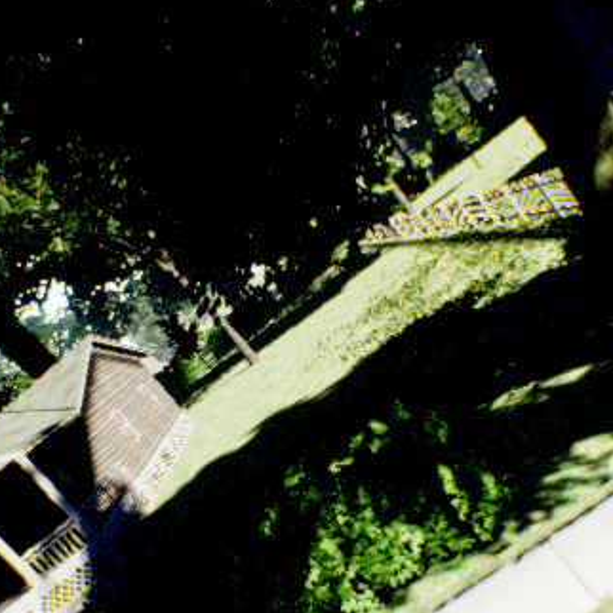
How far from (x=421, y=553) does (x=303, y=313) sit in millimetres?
36420

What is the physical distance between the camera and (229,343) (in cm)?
6366

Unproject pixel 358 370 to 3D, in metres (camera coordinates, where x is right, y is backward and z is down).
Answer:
(1.46, -17.89, 2.01)

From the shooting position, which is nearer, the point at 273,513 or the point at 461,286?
the point at 273,513

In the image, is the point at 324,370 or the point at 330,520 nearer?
the point at 330,520

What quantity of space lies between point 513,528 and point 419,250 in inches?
948

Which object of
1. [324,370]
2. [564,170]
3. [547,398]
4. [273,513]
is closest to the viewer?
[273,513]

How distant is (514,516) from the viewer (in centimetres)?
688

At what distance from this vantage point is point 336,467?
21.8 feet

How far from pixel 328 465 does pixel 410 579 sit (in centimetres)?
188

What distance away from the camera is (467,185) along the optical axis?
39.8 metres

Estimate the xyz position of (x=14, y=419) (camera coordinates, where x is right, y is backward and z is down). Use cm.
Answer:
(-1161, -2274, 456)

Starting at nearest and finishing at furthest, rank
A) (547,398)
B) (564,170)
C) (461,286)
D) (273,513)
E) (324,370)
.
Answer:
1. (273,513)
2. (564,170)
3. (547,398)
4. (461,286)
5. (324,370)

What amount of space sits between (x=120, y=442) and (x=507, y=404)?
676 inches

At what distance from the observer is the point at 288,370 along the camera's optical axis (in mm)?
26569

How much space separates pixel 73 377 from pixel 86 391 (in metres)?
0.74

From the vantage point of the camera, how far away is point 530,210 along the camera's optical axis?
19006mm

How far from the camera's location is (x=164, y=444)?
26.6 metres

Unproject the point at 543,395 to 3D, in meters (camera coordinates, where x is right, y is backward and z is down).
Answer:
(3.39, -9.08, 1.37)

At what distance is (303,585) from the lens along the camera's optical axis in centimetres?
671

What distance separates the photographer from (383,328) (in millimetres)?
20574

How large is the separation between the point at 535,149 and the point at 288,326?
1830cm

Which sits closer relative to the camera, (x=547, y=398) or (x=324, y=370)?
(x=547, y=398)
